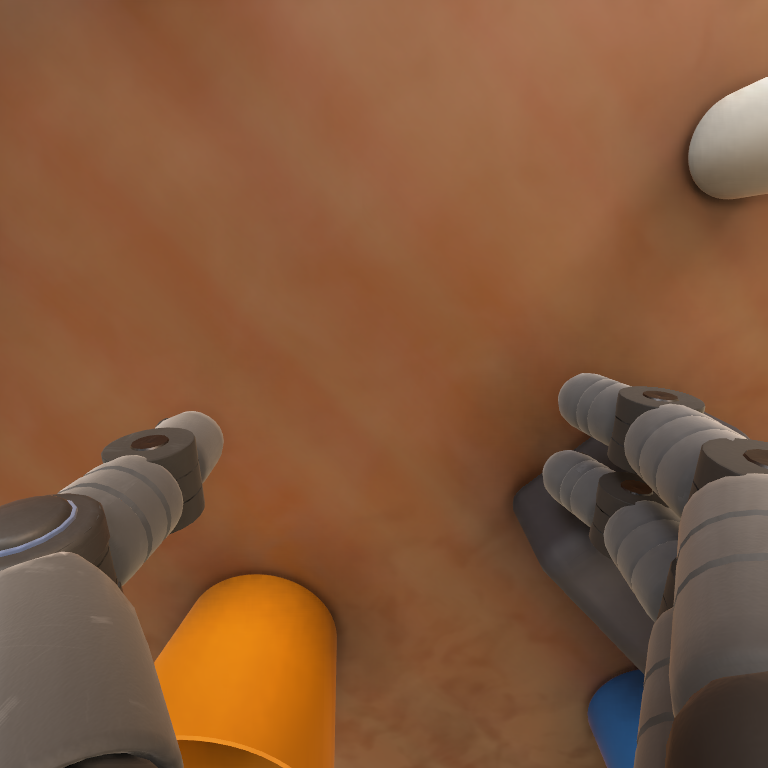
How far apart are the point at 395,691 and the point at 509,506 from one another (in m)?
0.142

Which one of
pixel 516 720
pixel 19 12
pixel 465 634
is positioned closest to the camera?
pixel 19 12

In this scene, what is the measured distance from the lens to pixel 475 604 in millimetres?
231

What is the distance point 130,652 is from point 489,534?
185 millimetres

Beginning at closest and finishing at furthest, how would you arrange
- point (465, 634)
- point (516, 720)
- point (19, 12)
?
point (19, 12) < point (465, 634) < point (516, 720)

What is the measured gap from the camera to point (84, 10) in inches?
5.92

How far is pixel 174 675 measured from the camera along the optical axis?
166 mm

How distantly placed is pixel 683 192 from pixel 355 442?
17.5cm

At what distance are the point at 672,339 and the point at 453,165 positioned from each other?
0.406 ft

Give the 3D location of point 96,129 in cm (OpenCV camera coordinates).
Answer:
(-11.2, -9.9, 16.2)

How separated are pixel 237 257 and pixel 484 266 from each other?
10.5 cm

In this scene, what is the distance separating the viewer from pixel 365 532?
0.217m

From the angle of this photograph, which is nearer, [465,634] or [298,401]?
[298,401]

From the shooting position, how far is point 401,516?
8.41 inches

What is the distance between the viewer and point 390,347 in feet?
0.614

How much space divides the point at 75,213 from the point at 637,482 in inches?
9.25

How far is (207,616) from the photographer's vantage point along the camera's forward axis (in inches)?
7.75

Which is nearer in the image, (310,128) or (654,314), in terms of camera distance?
(310,128)

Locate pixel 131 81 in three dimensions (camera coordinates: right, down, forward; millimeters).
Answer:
(-96, -115, 157)

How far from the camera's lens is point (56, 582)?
68mm

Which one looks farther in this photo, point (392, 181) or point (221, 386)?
point (221, 386)

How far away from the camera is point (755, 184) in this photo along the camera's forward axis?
0.143m

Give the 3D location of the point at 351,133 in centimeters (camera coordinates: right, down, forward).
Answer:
(-1.3, -9.8, 16.2)
